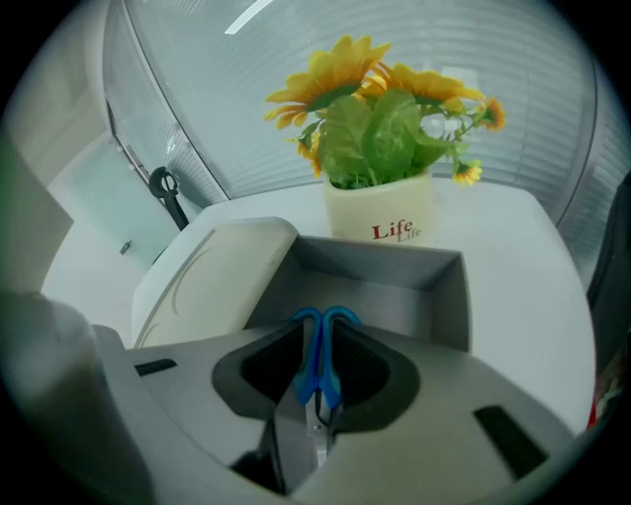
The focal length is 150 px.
Depth reading at the open grey container at pixel [394, 287]?
1: 180 mm 2: 121 mm
Answer:
2
Which has the larger distance to the camera, the surface at [209, 249] or the surface at [334, 124]?
1: the surface at [334, 124] 2: the surface at [209, 249]
Answer:
2
Check: the surface at [429, 148] nearer than 40 mm to camera?
1: No 2: Yes
Answer:
1
Depth estimate for the surface at [340, 284], please.
1: 305 mm 2: 142 mm 3: 66 mm
Answer:
2
From where this photo was taken, how far away is the surface at [231, 298]?
1: 47 mm 2: 91 mm
Answer:
2
What's the distance from my viewpoint to the surface at [217, 306]?
1: 53 mm 2: 91 mm
Answer:
2
